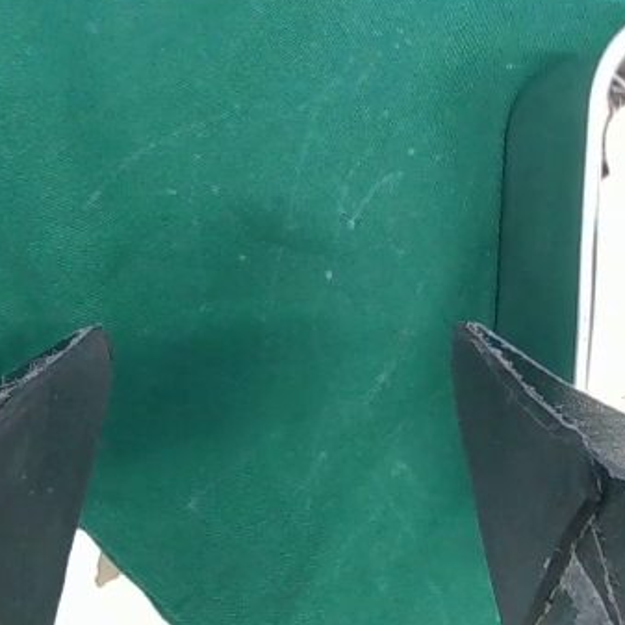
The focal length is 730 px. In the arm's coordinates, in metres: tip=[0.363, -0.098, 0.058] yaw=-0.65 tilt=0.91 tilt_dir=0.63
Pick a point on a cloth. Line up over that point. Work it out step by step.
Cloth: pixel (154, 54)
Spot straight below the gripper: (234, 315)
Error right in the picture: about -0.021 m
Error up in the picture: about 0.066 m
Picture right, in the arm's axes = (cos(yaw), sin(yaw)) = (cos(-0.65), sin(-0.65)) = (0.796, -0.605)
Picture up, in the arm's axes = (-sin(yaw), cos(yaw)) = (0.605, 0.796)
Move = error right * picture right + error up * picture up = -0.021 * (0.796, -0.605) + 0.066 * (0.605, 0.796) = (0.023, 0.065) m
Target = tip + move = (0.363, -0.098) + (0.023, 0.065) = (0.386, -0.033) m
Length of the move = sqrt(0.023^2 + 0.065^2) = 0.069 m
Lined up before moving (within 0.02 m)? 0.069 >= 0.02, so no
